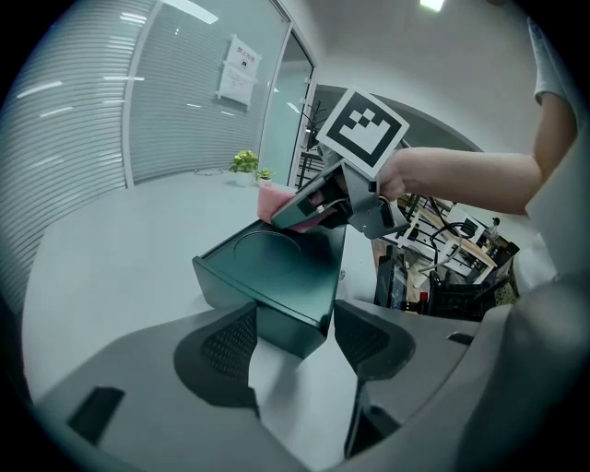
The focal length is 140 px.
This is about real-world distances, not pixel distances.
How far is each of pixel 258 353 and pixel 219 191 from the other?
51.9 centimetres

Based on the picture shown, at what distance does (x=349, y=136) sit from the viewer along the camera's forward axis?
9.6 centimetres

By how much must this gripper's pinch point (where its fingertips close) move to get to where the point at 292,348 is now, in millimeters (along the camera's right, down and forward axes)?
(-9, 55, 2)

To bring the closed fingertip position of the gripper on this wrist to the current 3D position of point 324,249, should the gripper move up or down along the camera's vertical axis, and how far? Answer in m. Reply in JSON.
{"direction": "up", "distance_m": 0.036}

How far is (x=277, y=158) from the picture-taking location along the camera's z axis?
1.55m

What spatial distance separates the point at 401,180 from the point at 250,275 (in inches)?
7.27

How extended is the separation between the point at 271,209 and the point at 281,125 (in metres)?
1.68

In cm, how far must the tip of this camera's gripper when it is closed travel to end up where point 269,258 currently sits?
5.7

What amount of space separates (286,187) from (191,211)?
1.581 feet

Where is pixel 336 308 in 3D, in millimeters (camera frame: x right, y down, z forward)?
(29, 48, 83)

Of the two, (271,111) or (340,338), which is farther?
(271,111)

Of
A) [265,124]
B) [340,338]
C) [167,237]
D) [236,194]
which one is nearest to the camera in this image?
[340,338]

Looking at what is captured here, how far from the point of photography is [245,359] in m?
0.07

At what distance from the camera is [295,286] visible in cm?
12.2

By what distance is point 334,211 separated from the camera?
184 mm

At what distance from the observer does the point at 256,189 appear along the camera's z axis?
1.868ft

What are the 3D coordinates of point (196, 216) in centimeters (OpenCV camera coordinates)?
(-24.2, -4.9, 30.6)

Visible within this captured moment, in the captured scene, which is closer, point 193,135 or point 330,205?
point 330,205

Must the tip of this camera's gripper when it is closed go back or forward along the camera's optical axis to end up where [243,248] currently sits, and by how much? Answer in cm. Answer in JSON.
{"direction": "forward", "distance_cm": 4.2}

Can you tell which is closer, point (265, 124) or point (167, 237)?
point (167, 237)

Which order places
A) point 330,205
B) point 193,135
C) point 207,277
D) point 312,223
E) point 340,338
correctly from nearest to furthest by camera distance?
point 340,338 < point 207,277 < point 330,205 < point 312,223 < point 193,135

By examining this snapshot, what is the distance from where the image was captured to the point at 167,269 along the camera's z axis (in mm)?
166

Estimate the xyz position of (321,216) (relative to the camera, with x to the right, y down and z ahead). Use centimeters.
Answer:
(3.7, -2.6, 18.3)

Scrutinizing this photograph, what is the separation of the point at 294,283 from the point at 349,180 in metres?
0.11

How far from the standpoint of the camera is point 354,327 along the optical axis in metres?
0.06

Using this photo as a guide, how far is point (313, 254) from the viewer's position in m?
0.16

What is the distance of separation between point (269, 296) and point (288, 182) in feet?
6.99
